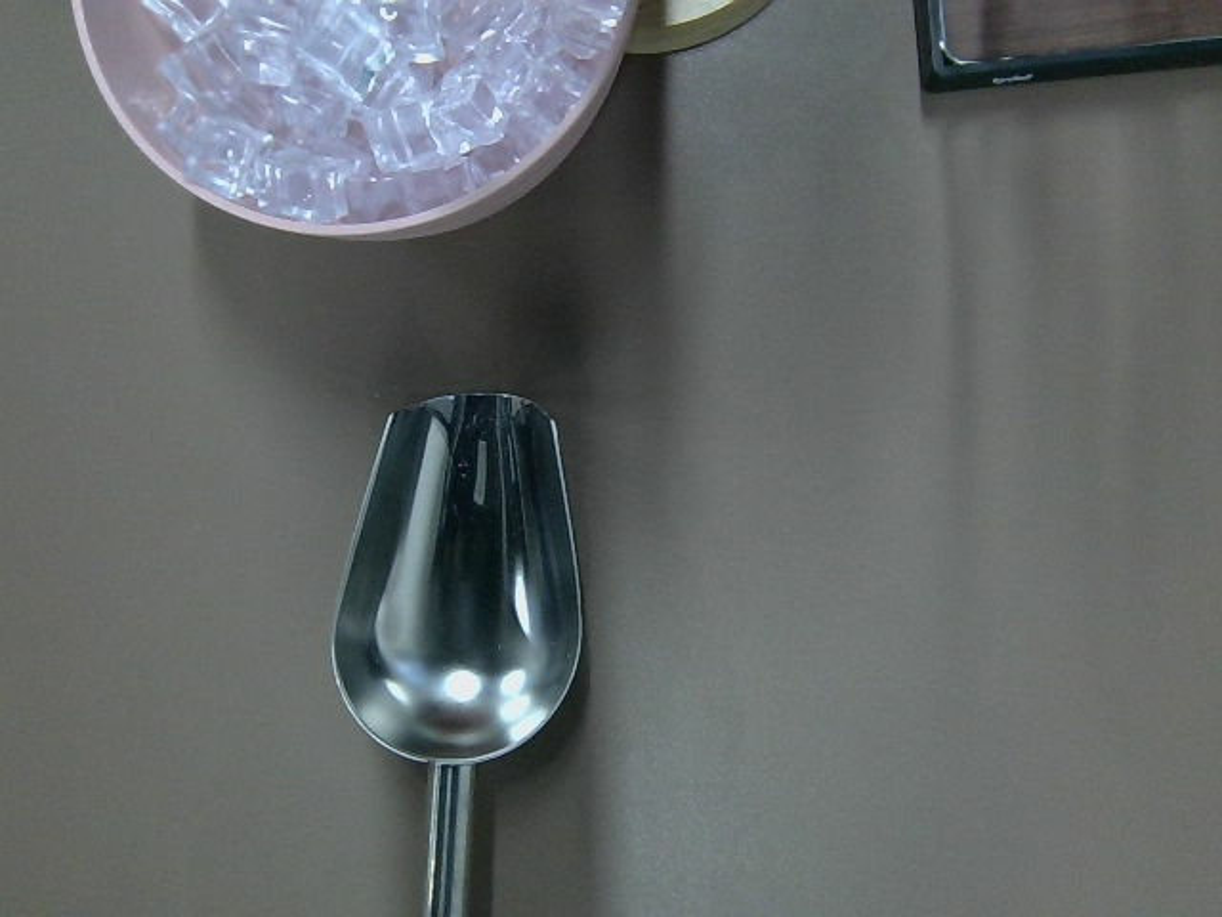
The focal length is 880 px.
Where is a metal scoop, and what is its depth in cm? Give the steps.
Position in the image: (461, 602)
Opposite edges: (336, 629), (572, 676)
Span in pixels = sqrt((572 - 336)**2 + (676 - 629)**2) = 241 px
Actual span ~ 9.5 cm
Distance = focal length * actual span / span in pixels = 880 * 9.5 / 241 = 34.7 cm
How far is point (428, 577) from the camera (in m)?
0.35
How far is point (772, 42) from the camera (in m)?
0.38
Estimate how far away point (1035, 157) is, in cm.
36.5
